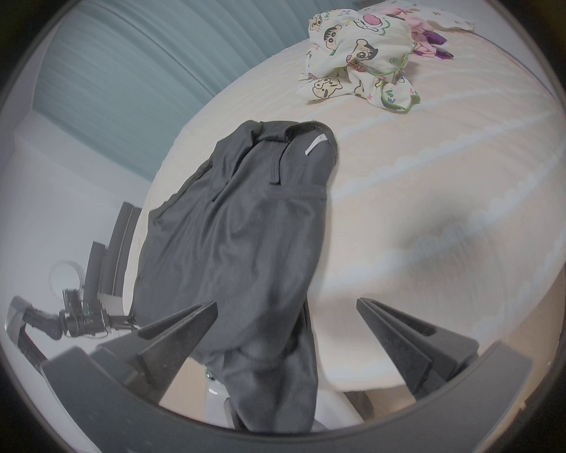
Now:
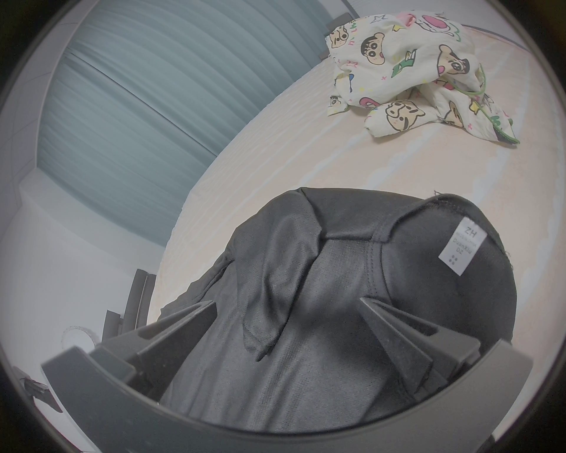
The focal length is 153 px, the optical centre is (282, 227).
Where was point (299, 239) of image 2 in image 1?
[236, 148]
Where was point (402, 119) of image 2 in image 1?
[323, 90]
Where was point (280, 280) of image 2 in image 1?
[223, 168]
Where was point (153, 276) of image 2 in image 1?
[138, 208]
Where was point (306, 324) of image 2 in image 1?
[228, 190]
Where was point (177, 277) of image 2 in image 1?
[164, 193]
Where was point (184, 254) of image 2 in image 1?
[173, 176]
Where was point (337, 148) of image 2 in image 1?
[286, 105]
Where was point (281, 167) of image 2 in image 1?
[252, 114]
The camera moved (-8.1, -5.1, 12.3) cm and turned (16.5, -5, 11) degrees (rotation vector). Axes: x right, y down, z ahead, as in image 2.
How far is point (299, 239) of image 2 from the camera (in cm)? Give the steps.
In image 1: (236, 148)
Lens distortion: too large to triangulate
Estimated depth ≈ 12.5 cm
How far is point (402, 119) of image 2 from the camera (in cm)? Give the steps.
In image 1: (323, 90)
Lens distortion: too large to triangulate
Estimated depth ≈ 11.5 cm
